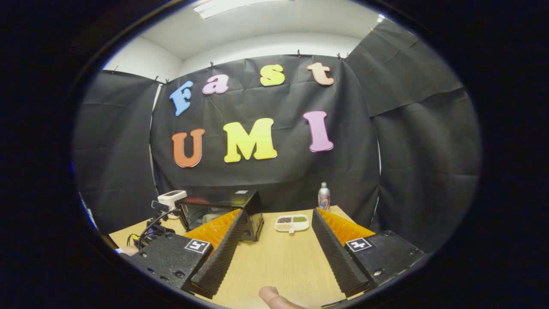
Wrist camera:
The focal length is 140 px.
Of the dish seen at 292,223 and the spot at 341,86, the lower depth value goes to the dish seen at 292,223.
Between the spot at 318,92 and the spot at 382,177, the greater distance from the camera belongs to the spot at 318,92.
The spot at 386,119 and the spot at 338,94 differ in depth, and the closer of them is the spot at 386,119.
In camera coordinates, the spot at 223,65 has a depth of 91.8 cm.
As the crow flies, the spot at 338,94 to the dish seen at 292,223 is 97.7 cm.
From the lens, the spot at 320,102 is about 84.3 cm away.
